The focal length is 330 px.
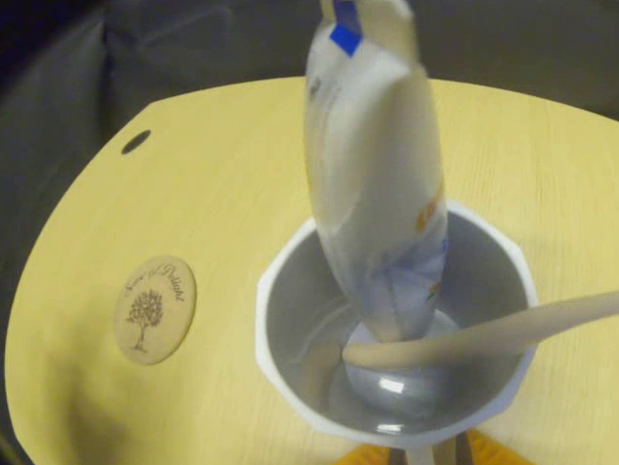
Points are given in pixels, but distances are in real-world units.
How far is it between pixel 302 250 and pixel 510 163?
206mm

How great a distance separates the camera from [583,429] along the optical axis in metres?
0.09

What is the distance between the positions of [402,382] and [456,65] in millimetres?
407

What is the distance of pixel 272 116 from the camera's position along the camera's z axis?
334mm

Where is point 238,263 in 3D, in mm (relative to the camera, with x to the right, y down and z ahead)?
(-52, 23, 225)

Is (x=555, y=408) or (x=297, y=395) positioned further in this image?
(x=555, y=408)

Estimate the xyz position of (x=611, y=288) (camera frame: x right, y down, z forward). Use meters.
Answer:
(0.189, 0.033, 0.132)

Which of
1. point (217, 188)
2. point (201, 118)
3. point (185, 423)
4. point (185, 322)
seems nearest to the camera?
point (185, 423)

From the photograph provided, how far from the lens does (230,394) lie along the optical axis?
17.2 centimetres

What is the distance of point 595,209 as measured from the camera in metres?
0.17

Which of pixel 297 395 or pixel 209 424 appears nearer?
pixel 297 395

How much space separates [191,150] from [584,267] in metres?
0.39

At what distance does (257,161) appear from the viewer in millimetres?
288

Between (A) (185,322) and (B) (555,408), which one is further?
(A) (185,322)

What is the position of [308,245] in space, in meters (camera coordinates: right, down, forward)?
(-0.001, 0.005, 0.107)

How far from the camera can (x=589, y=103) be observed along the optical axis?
0.26 meters

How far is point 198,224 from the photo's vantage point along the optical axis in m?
0.26

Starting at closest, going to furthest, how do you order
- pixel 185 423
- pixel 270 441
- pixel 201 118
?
pixel 270 441, pixel 185 423, pixel 201 118

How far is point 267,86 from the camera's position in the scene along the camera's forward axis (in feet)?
1.29

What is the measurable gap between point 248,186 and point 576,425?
0.31m

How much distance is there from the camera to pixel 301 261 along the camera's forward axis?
0.11 meters

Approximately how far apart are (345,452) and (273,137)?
11.70 inches

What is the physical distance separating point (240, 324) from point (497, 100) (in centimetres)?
33.8
